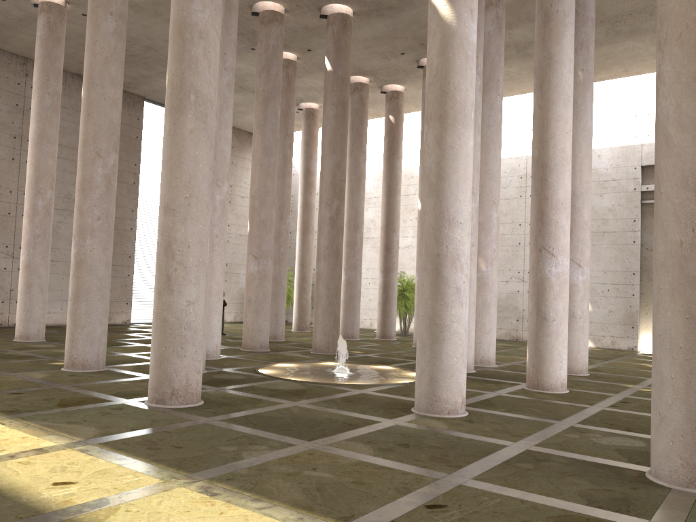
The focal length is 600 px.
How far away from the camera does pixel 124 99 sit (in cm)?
2705

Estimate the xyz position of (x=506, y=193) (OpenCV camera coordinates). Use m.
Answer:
(7.13, -3.05, 27.18)

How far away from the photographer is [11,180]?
75.9ft

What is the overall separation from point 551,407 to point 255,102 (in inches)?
494

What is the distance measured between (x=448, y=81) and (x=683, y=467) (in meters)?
6.22

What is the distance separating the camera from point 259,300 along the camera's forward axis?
17.8 m

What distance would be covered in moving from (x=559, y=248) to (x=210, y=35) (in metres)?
7.74

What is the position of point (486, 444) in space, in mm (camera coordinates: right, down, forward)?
(1719, 2284, 7489)

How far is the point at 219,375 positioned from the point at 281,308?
920 centimetres

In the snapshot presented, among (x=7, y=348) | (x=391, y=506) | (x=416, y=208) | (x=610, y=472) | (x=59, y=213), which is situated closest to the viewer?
(x=391, y=506)

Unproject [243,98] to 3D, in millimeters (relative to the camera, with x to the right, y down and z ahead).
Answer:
(-4773, -7417, 27577)

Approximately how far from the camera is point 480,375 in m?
14.3

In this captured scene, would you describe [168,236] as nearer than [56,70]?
Yes

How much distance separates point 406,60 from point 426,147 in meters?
13.9

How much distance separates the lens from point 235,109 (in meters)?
29.3

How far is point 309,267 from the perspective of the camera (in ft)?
90.3

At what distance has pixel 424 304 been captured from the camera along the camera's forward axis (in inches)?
370

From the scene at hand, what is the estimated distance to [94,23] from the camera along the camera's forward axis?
1262 cm

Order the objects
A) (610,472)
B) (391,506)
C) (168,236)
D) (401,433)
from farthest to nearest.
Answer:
(168,236)
(401,433)
(610,472)
(391,506)

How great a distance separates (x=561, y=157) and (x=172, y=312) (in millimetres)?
8213

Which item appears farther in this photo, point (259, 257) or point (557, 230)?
point (259, 257)

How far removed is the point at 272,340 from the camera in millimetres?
21460

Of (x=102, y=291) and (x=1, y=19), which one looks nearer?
(x=102, y=291)
